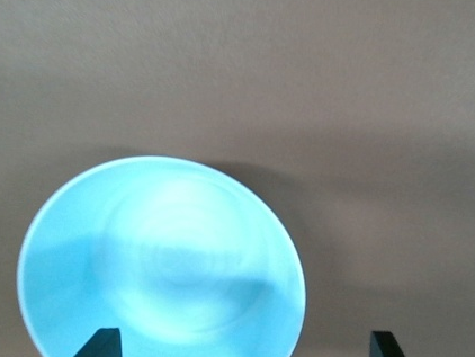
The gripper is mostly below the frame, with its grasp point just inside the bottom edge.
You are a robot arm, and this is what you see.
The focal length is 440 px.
**Which way is the blue bowl at (161,288) from the fingertips, left or right, and how far, in metres?**
left: 0.049 m

**how much further does the gripper need to advance to be level with the blue bowl at (161,288)
Report lengths in metres.**
0.060 m

